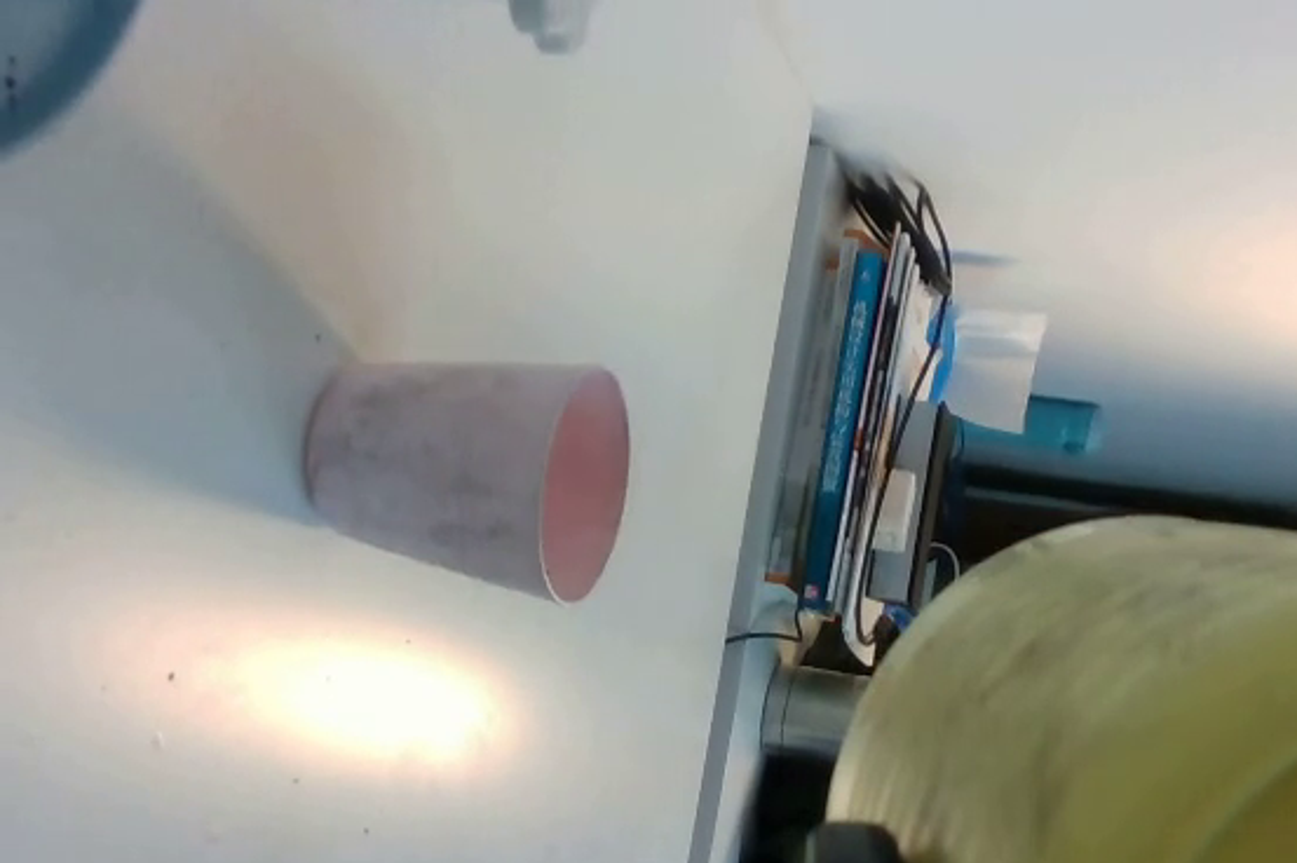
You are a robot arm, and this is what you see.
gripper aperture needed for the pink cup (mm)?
65 mm.

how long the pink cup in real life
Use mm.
107 mm.

